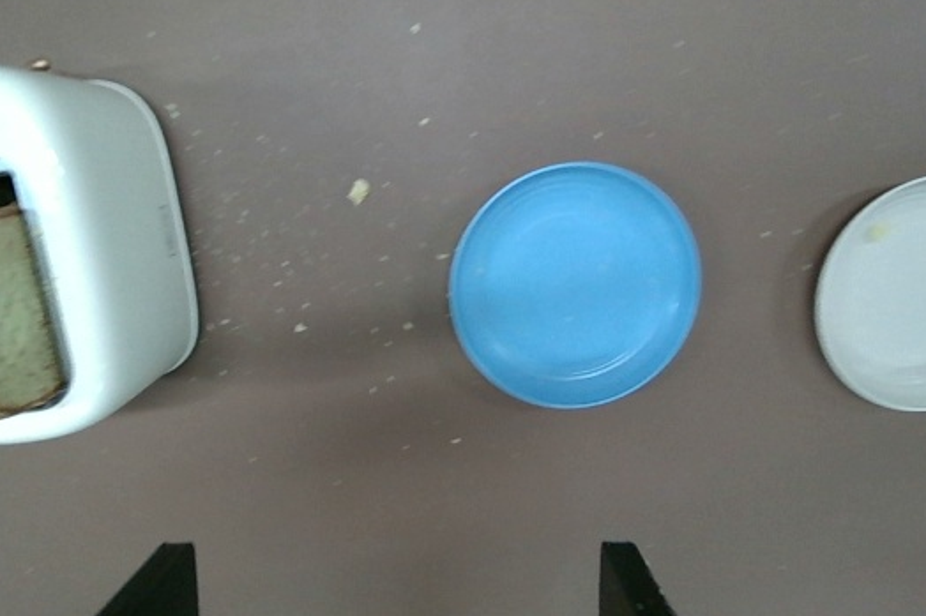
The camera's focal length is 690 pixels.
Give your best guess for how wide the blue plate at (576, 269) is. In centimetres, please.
19.8 cm
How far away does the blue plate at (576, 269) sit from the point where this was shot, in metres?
0.556 m
